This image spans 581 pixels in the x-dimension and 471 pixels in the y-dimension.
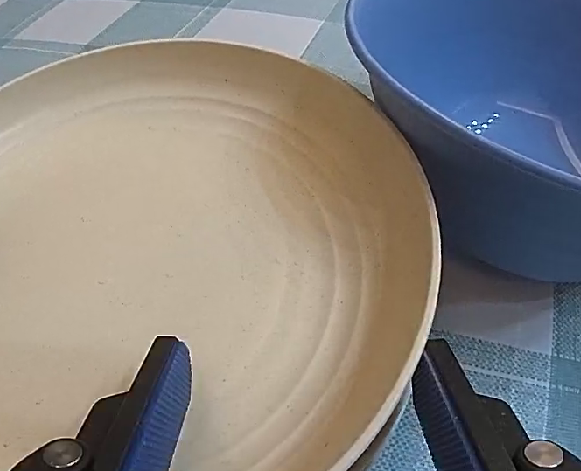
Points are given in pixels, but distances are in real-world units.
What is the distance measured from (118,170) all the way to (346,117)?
0.277ft

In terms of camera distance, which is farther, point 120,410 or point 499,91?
point 499,91

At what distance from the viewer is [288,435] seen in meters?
0.12

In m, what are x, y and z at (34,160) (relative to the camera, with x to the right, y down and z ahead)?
(-0.100, -0.029, 0.191)

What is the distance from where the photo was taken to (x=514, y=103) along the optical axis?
9.30 inches

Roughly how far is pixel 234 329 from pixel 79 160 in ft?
0.31

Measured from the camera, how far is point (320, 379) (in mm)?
132

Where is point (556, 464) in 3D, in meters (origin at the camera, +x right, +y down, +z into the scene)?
(0.042, 0.037, 0.073)

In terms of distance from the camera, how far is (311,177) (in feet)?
0.58

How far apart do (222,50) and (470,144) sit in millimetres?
112

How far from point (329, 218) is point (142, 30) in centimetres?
25.1

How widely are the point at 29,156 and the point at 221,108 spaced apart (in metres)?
0.08

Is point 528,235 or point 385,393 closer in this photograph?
point 385,393

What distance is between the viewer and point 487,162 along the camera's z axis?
0.13 m

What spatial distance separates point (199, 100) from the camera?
0.20m

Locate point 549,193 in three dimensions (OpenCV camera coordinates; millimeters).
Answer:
(66, -10, 126)

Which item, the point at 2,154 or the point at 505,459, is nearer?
the point at 505,459

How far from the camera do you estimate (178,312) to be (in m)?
0.15

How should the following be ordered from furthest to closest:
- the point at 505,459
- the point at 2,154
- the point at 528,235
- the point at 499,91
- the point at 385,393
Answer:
the point at 499,91 > the point at 2,154 > the point at 528,235 > the point at 385,393 > the point at 505,459

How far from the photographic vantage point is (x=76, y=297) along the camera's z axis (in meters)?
0.16

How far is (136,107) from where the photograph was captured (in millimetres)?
205

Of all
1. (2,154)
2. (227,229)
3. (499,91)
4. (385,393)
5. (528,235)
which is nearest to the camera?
(385,393)

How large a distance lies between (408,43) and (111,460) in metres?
0.19
